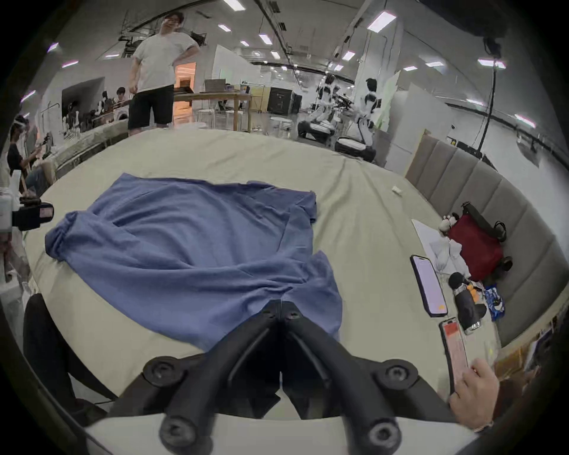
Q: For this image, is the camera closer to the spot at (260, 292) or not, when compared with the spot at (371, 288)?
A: yep
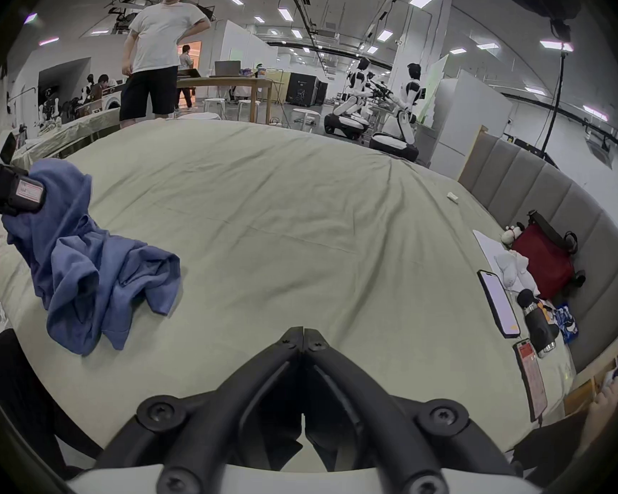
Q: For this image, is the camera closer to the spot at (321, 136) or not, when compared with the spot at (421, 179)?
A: nope
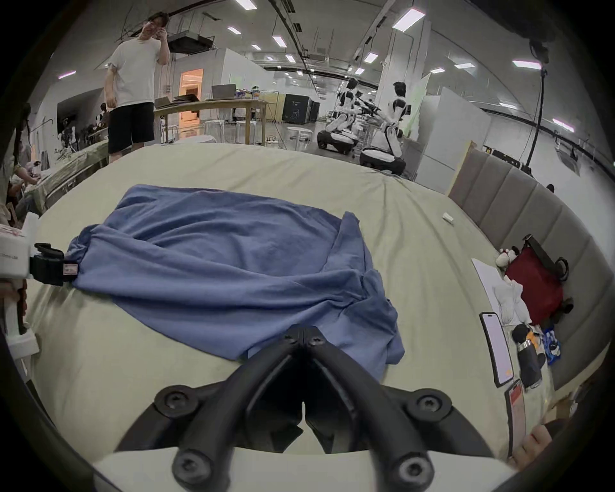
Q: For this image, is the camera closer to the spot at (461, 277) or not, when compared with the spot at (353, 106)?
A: yep
